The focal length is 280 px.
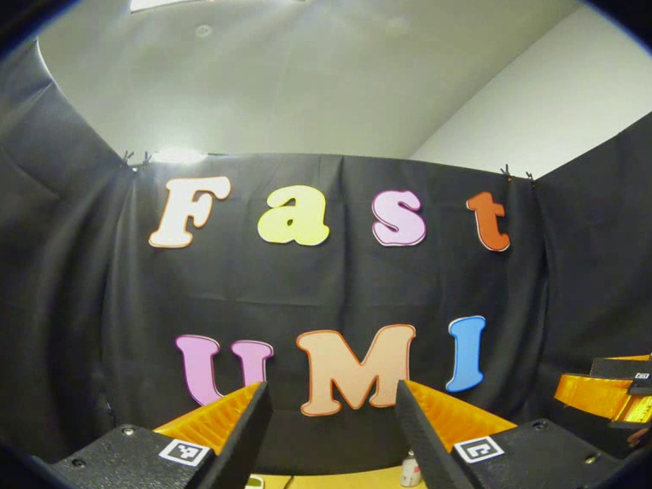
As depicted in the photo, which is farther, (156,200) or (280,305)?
(156,200)

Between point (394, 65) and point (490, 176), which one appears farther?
point (394, 65)

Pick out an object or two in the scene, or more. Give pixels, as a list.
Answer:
- small white bottle (410, 469)

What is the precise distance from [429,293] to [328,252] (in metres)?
0.349

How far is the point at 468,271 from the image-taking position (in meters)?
0.821

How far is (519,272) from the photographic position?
32.07 inches

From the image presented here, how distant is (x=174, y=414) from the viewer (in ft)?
1.991

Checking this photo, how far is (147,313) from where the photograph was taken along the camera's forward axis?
2.372ft

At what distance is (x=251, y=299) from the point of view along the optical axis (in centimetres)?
76.0

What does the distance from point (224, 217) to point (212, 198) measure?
0.110m

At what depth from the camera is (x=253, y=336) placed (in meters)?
0.714

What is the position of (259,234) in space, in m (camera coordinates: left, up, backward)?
(0.215, 0.038, -0.855)

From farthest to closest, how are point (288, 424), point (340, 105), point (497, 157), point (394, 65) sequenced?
1. point (340, 105)
2. point (394, 65)
3. point (497, 157)
4. point (288, 424)

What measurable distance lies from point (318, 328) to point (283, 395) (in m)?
0.250

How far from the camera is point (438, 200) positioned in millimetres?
931

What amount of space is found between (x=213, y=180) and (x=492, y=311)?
114.5 centimetres

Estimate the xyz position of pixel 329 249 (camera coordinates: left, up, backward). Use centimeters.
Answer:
(-1.2, -1.8, -83.8)

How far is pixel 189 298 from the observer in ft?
2.474
